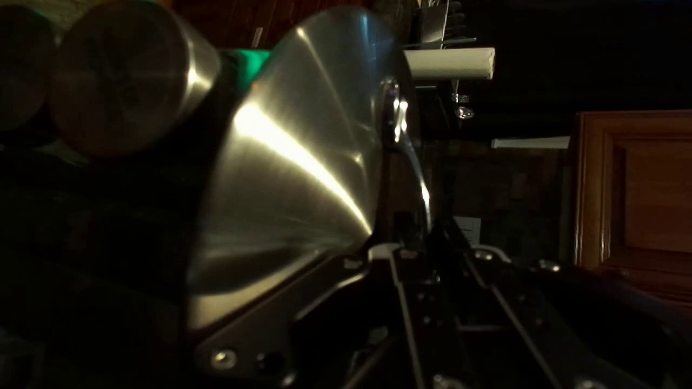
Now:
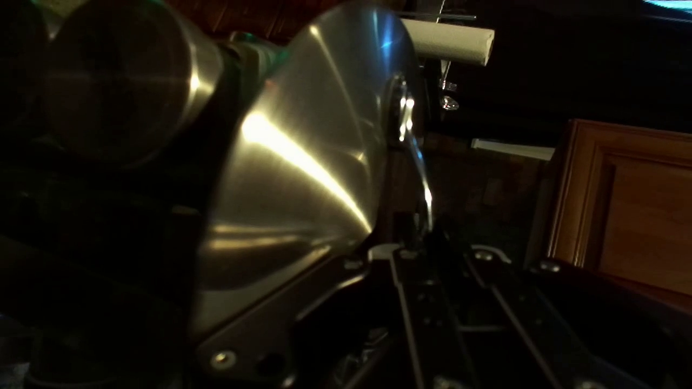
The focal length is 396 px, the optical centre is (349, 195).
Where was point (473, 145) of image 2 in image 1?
[493, 145]
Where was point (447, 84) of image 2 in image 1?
[460, 97]
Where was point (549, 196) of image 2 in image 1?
[569, 184]
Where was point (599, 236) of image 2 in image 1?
[621, 214]
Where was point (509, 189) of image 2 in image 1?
[534, 181]
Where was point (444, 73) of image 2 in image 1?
[455, 88]
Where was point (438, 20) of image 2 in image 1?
[441, 47]
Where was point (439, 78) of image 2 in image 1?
[451, 93]
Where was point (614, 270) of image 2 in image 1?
[639, 243]
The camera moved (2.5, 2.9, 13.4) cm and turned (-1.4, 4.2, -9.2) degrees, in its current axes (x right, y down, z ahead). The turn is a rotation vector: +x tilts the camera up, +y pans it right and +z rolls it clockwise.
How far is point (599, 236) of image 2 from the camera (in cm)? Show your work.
Same point in image 1: (621, 214)
Lens distortion: small
With the camera's turn undone = (621, 214) rotated by (1.4, -4.2, 9.2) degrees = (574, 243)
Parallax in x = 574 − 599 = -25 px
Pixels from centre = 574 − 349 = 225 px
Depth = (focal length × move right − pixels from centre × move ahead) / parallax = (396 × 2.5 − 225 × 13.4) / (-25) = (990 − 3015) / (-25) = -2025 / (-25) = 81.0 cm
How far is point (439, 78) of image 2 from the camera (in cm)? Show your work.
Same point in image 1: (451, 93)
Lens distortion: small
With the camera's turn undone = (451, 93) rotated by (1.4, -4.2, 9.2) degrees = (437, 100)
Parallax in y = 100 − 78 = 22 px
Pixels from centre = 100 − 195 = -95 px
Depth = (focal length × move down − pixels from centre × move ahead) / parallax = (396 × 2.9 − (-95) × 13.4) / 22 = (1148.4 − (-1273)) / 22 = 2421.4 / 22 = 110.1 cm
